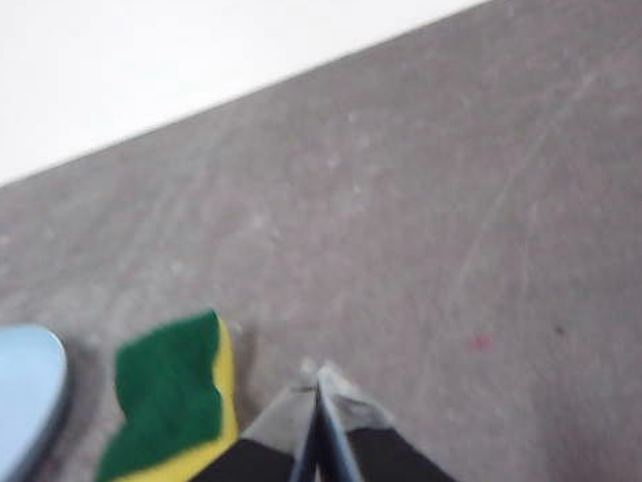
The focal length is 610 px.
est. distance the sponge seen at column 168, row 405 to point column 278, row 429 (mm):
227
nearer of point column 155, row 318 and the sponge seen at column 168, row 405:
sponge seen at column 168, row 405
depth of point column 181, row 7 (mm):
732
further back: point column 497, row 451 or point column 163, row 243:
point column 163, row 243
point column 546, row 321 camera distance (mm):
300
camera depth of point column 353, row 48 (mm):
748
distance point column 546, row 321 to point column 497, row 451 (mm):
76
